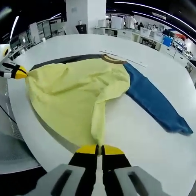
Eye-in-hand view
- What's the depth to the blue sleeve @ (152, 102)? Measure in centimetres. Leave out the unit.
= 23.9
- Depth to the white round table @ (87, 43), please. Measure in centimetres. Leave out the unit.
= 63.5
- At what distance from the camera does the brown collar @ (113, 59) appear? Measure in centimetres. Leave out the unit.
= 40.5
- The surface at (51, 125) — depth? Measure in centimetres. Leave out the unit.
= 18.0
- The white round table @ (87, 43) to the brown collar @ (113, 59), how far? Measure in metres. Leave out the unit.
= 0.402
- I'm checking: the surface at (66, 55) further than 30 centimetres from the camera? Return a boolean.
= True
